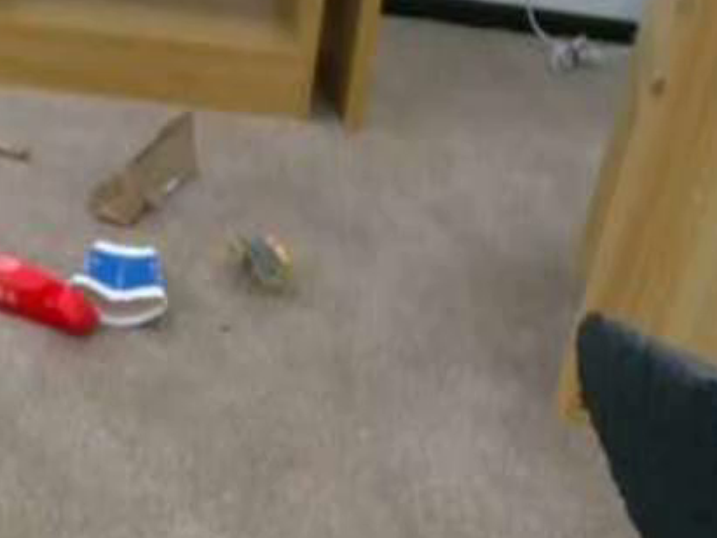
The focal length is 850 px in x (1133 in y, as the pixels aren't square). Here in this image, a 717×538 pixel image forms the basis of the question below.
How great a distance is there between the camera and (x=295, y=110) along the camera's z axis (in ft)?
4.813

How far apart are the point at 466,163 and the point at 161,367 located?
749 millimetres

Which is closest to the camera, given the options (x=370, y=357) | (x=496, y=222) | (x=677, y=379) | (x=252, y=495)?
(x=677, y=379)

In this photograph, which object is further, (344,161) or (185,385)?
(344,161)

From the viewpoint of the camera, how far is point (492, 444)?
0.918 metres

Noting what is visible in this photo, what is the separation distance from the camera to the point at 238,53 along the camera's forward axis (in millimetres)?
1410

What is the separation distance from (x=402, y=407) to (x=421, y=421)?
0.025m

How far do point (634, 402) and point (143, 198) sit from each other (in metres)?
1.049

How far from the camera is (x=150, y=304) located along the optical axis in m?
0.914

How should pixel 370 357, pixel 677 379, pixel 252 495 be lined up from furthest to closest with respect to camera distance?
pixel 370 357 → pixel 252 495 → pixel 677 379

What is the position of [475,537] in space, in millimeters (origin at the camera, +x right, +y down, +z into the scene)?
(103, 188, 807)

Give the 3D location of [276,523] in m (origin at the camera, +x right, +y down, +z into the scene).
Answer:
(-0.076, 0.173, 0.751)

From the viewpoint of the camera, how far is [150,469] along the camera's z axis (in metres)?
0.756

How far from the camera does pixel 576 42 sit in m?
2.088

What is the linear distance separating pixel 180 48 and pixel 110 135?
0.607 feet

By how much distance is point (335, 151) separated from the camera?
55.40 inches

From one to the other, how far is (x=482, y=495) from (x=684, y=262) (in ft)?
0.863

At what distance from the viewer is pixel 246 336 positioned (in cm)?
95.8

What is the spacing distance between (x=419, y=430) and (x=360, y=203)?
1.412 feet

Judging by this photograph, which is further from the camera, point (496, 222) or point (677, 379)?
point (496, 222)

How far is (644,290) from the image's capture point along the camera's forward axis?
925mm

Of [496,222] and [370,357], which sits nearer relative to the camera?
[370,357]

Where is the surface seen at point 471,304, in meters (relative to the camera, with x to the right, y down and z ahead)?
(0.137, 0.036, 1.134)
